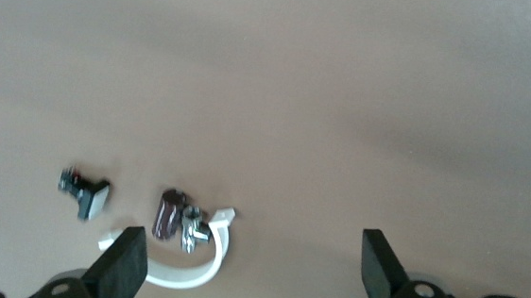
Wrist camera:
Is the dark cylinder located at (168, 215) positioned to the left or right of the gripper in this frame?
left
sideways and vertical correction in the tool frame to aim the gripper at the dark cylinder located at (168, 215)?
left by 120 mm / down by 87 mm
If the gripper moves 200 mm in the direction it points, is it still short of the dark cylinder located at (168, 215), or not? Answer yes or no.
yes
